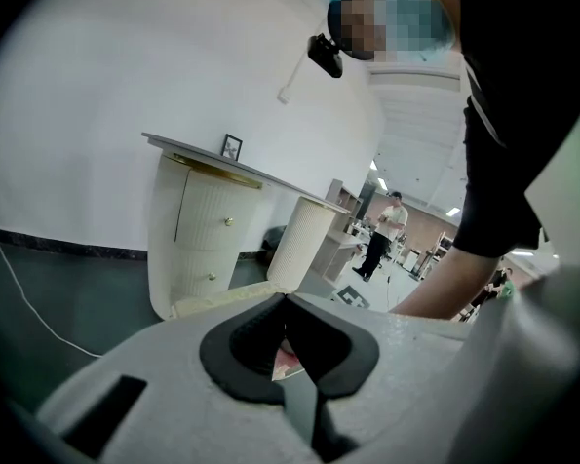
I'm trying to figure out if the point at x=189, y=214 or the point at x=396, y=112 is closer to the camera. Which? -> the point at x=189, y=214
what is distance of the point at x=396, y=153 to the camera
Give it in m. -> 2.89 meters
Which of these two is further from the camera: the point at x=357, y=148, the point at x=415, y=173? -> the point at x=415, y=173
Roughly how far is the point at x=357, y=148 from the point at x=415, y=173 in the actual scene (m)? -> 3.04 meters
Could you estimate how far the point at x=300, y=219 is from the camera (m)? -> 0.97 meters
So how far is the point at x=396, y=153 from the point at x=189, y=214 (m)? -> 4.27 meters
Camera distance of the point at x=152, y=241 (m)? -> 0.40 meters
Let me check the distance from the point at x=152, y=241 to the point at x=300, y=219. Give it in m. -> 0.80 meters
